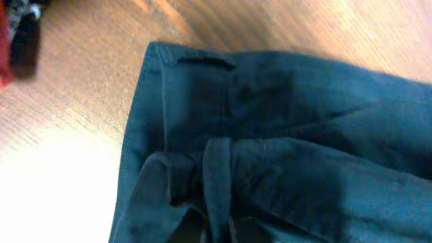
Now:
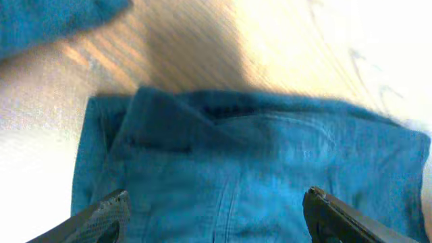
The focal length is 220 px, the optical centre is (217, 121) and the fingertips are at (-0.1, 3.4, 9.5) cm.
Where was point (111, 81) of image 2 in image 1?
[171, 29]
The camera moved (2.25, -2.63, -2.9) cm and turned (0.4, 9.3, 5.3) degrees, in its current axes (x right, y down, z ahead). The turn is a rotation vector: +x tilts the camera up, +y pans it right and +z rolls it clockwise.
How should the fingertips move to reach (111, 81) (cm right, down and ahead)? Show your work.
Match in image 1: (171, 29)
Lens distortion: small
With the camera's turn undone = (171, 29) rotated by (-0.4, -9.3, -5.3) degrees = (123, 33)
Parallax in y = 33 - 81 = -48 px
Pixels from centre = 33 - 121 = -88 px
Depth = (focal length * move down - pixels from centre * move ahead) / parallax = (220 * (-2.63) - (-88) * (-2.9)) / (-48) = (-578.6 - 255.2) / (-48) = -833.8 / (-48) = 17.4 cm
Right of the camera = (x - centre x) * depth / focal length = (111 - 217) * 17.4 / 220 = -8.4 cm
Down from the camera = (y - centre y) * depth / focal length = (81 - 121) * 17.4 / 220 = -3.2 cm
From the fingertips = (right, down, depth) - fingertips = (-8.4, -3.2, 17.4) - (-0.1, 3.4, 9.5) = (-8.3, -6.6, 7.9) cm
If I closed now, would that point be between the fingertips? no
